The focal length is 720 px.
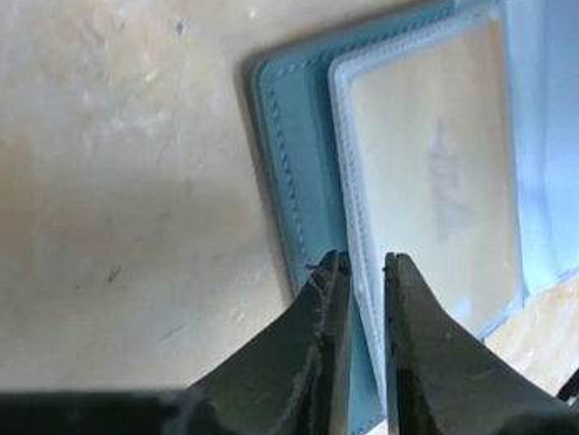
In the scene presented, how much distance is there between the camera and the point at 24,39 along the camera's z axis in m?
0.120

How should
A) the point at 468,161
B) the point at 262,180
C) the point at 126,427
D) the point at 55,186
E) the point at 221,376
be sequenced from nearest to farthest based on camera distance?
1. the point at 126,427
2. the point at 221,376
3. the point at 55,186
4. the point at 262,180
5. the point at 468,161

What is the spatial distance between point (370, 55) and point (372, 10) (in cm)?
1.3

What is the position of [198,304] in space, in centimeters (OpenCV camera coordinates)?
(-1.9, 1.8, 15.4)

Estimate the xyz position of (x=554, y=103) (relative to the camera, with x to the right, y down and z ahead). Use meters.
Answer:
(0.076, -0.033, 0.198)

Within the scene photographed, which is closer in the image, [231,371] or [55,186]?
[231,371]

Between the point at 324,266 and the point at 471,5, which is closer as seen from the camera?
the point at 324,266

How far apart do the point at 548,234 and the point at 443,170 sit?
56 mm

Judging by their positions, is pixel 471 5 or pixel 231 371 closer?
pixel 231 371

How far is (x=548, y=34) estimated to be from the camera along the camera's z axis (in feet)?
0.621

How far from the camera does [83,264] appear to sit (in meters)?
0.137

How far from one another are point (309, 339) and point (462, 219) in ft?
0.321

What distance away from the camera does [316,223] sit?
162 mm

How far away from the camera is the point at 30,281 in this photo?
0.132 metres

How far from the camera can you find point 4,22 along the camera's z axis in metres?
0.118

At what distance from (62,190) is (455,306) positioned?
0.111m

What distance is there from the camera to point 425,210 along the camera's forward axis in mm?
178

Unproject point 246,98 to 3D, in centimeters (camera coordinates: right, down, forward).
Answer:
(-0.8, -2.4, 14.8)

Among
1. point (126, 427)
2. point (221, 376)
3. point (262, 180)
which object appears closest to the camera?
point (126, 427)

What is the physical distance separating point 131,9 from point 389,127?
64 millimetres

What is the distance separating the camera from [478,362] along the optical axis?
0.298ft

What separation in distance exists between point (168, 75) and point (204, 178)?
0.022 metres

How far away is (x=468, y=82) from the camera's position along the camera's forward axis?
0.579 feet
